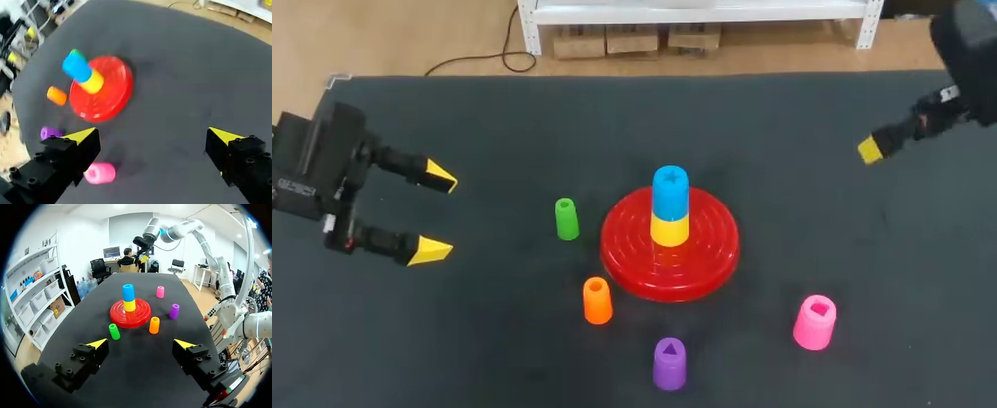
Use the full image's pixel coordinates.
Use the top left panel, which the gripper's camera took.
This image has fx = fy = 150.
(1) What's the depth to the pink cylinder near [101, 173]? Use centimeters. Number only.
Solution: 23.6
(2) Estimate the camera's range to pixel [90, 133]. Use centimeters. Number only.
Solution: 9.9
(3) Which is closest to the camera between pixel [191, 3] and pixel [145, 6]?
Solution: pixel [145, 6]
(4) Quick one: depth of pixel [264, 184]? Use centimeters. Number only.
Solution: 3.7
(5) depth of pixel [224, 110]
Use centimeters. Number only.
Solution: 24.9
